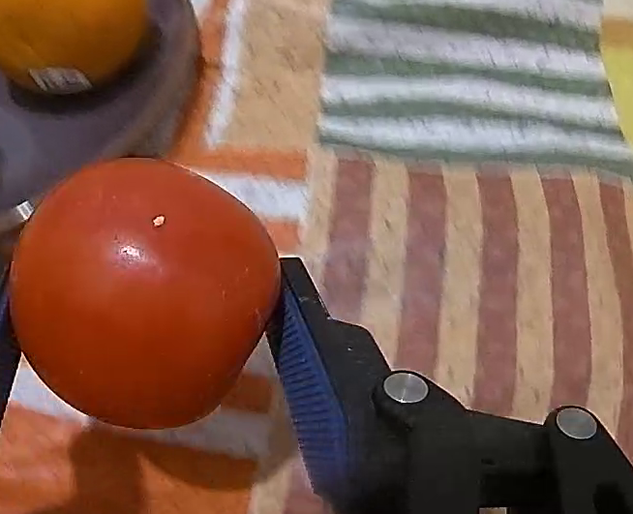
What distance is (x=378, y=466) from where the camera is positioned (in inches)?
2.92

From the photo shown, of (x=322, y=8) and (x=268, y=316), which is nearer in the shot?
(x=268, y=316)

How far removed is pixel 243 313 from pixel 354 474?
3.7 cm

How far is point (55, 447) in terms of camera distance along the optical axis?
0.15 m

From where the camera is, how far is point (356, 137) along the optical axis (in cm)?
20.9

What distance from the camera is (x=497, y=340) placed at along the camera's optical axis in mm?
171

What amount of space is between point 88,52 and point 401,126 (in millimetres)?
113

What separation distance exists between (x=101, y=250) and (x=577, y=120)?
19.6 cm

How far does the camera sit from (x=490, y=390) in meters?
0.17

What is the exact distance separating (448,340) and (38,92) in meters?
0.16

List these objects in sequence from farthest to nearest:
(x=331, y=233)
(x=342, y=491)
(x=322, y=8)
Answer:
(x=322, y=8) → (x=331, y=233) → (x=342, y=491)

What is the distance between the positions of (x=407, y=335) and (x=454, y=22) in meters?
0.13

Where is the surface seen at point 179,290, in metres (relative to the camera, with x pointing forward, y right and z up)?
(0.091, -0.021, -0.005)

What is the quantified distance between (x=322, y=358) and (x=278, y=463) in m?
0.08

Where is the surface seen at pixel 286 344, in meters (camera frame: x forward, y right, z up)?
(0.109, -0.005, -0.016)

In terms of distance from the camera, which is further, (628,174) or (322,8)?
(322,8)

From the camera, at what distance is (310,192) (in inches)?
7.33

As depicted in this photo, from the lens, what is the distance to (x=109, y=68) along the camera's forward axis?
0.627ft

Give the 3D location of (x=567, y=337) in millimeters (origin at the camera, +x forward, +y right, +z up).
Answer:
(170, 77, -27)

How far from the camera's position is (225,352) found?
9.8cm

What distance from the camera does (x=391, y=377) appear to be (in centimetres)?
8.8

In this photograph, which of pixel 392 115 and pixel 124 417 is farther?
pixel 392 115

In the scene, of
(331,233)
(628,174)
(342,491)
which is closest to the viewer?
(342,491)
